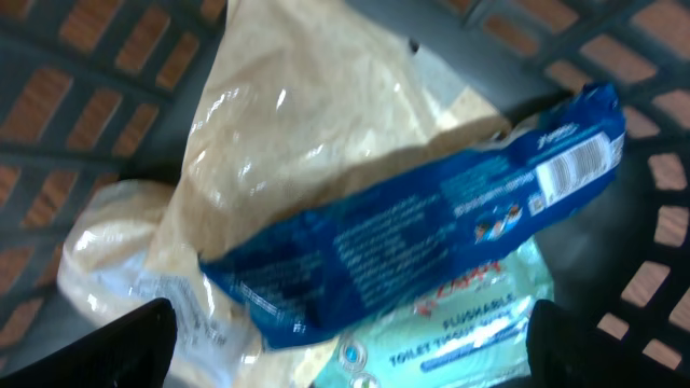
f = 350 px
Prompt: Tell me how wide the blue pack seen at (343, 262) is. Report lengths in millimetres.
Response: 47 mm.

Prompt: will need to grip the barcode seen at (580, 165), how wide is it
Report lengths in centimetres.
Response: 1.7 cm.

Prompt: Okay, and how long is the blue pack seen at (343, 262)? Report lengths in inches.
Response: 6.5 in.

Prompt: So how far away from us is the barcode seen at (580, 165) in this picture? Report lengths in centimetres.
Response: 14.3 cm.

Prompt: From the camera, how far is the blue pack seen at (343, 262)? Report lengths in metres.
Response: 0.135 m.

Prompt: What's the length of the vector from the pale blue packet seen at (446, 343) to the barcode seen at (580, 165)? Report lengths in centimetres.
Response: 9.6 cm.

